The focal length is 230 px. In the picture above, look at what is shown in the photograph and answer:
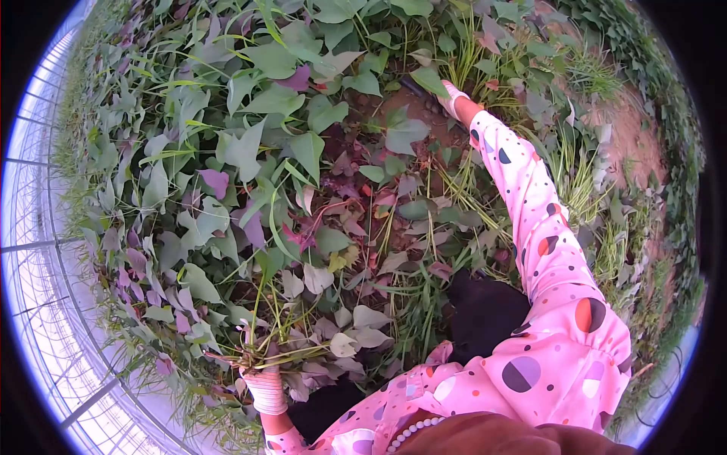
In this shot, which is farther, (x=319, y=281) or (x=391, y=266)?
(x=391, y=266)

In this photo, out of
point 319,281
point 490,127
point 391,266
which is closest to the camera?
point 490,127

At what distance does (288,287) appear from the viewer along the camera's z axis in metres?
0.578

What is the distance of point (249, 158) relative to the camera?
1.074 feet

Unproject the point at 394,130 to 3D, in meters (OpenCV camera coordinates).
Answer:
(0.057, -0.151, 0.347)

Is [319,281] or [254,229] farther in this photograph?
[319,281]

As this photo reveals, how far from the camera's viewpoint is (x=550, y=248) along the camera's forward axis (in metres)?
0.188

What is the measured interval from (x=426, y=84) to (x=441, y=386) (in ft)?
1.556

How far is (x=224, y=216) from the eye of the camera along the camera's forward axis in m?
0.367

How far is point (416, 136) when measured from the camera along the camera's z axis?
345mm

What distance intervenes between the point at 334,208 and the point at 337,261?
10.4cm

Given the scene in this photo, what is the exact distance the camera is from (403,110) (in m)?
0.325

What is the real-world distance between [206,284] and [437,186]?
58.9 centimetres

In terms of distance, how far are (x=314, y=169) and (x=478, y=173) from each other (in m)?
0.407

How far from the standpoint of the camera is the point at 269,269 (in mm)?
436

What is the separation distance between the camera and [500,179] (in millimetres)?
317

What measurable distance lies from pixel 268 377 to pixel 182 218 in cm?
34.8

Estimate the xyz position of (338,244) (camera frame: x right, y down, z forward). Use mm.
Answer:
(-38, 36, 436)

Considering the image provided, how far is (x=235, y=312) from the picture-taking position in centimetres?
45.3

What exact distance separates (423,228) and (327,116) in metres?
0.359

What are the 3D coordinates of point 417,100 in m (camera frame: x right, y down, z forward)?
(0.148, -0.312, 0.513)

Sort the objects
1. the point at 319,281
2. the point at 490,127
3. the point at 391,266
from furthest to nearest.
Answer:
the point at 391,266 > the point at 319,281 > the point at 490,127

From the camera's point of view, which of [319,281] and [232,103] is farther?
[319,281]
